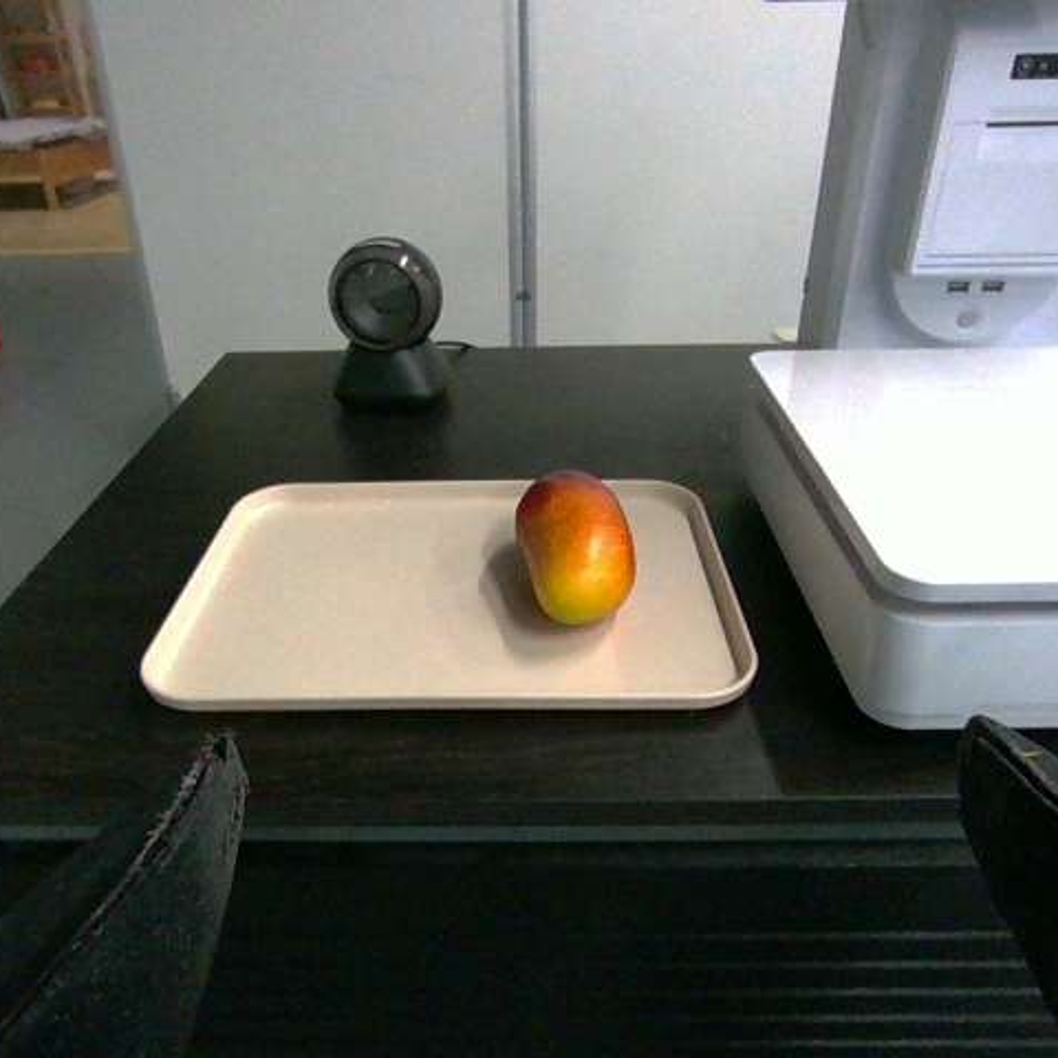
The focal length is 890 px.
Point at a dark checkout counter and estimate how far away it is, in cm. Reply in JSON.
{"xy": [76, 684], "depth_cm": 44.5}
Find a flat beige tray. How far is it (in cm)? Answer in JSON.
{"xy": [364, 629], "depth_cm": 47.6}
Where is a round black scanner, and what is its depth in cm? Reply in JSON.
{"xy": [386, 322], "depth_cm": 72.3}
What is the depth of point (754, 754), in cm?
39.2
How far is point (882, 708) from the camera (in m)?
0.379
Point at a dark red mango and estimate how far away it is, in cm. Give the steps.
Pixel: (576, 549)
Endpoints: (525, 563), (631, 532)
Span in the image = √((631 - 525)² + (563 - 532)²) = 110 px
Real span ≈ 5.7 cm
Depth = focal length · real span / span in the image = 890 · 5.7 / 110 = 46.1 cm
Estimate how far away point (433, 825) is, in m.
0.377
